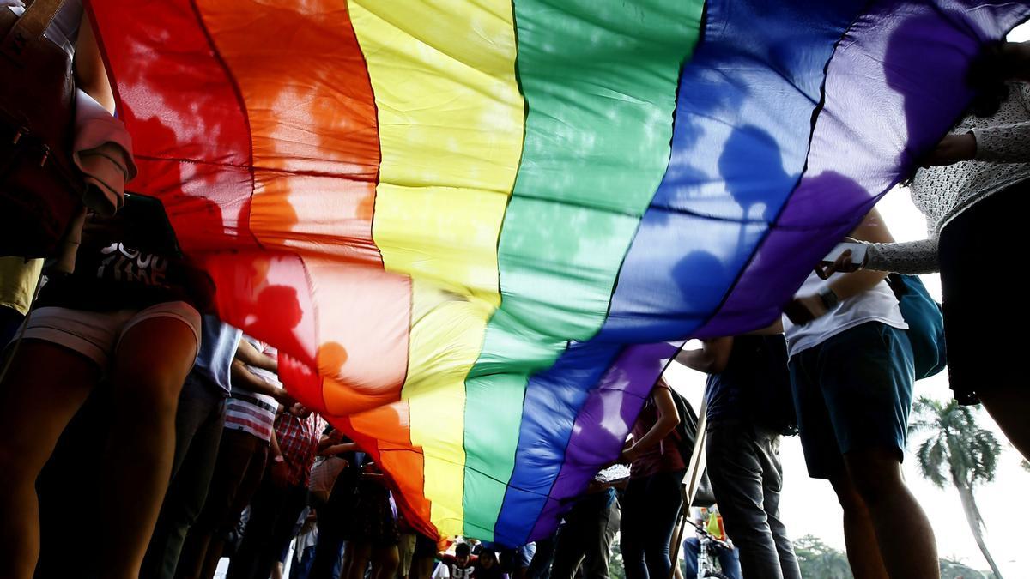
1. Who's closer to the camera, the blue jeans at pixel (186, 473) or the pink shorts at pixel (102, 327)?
The pink shorts
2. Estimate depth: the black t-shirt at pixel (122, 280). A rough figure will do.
143 cm
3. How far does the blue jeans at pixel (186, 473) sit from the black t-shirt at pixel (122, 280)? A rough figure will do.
74 cm
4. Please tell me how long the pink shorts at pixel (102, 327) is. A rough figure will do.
35 cm
